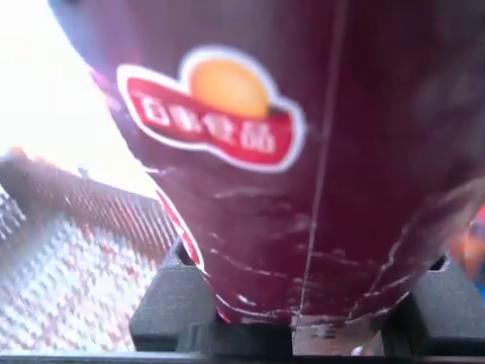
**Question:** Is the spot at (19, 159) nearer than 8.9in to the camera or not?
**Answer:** No

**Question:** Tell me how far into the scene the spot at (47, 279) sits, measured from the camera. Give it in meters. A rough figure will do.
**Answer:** ~0.42m

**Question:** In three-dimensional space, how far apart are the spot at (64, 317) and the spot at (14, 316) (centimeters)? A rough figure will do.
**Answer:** ~7cm

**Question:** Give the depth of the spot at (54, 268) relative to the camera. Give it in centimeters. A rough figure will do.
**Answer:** ~43cm

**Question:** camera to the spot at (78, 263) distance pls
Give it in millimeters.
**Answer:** ~420mm

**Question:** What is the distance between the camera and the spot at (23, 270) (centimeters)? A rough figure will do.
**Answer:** ~44cm

